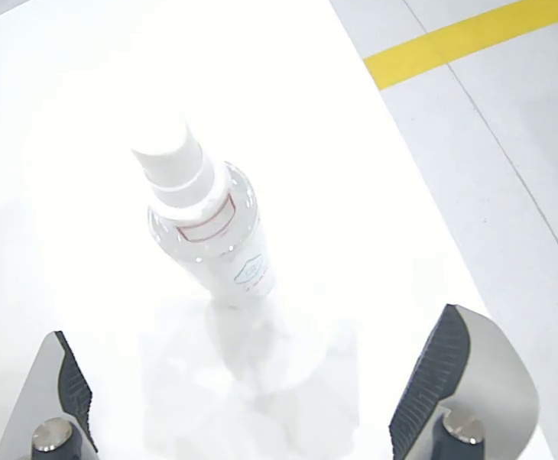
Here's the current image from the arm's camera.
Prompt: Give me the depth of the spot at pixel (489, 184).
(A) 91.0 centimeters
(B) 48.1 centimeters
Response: (A)

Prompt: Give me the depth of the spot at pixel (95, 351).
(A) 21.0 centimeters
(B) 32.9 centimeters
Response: (A)

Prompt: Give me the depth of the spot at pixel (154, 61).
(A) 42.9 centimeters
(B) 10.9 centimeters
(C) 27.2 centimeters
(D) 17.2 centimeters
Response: (C)

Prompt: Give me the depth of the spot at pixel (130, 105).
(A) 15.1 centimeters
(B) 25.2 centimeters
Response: (B)

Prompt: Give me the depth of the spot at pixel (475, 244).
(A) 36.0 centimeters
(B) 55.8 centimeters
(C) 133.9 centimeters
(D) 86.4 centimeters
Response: (D)

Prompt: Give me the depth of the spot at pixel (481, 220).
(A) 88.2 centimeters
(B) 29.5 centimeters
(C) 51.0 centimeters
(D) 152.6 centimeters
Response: (A)

